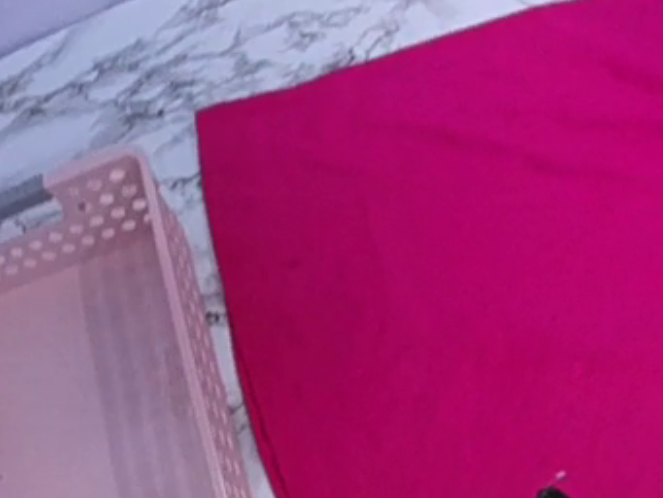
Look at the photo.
**Question:** Give me the direct distance from the spot at (306, 131) to the spot at (251, 141). Report lengths in m. Return JSON.
**Answer:** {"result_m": 0.04}

**Question:** Which has the lower depth value, the spot at (306, 131) or the spot at (61, 61)? Return JSON.
**Answer:** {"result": "spot at (306, 131)"}

**Question:** Guess how far the spot at (251, 141) is from the lens. Report lengths in m. Return JSON.
**Answer:** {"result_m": 0.44}

**Question:** Estimate how far from the lens the spot at (364, 177) is. Report lengths in m. Return JSON.
**Answer:** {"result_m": 0.41}

**Question:** From where this photo was taken, how far away is the spot at (218, 265)? Report lengths in m. Return JSON.
**Answer:** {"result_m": 0.40}

**Question:** Give me the depth of the spot at (586, 426). Report lengths in m. Return JSON.
**Answer:** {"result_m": 0.33}

**Question:** How far does the camera sit from the spot at (170, 214)? Report lengths in m. Return JSON.
**Answer:** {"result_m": 0.37}

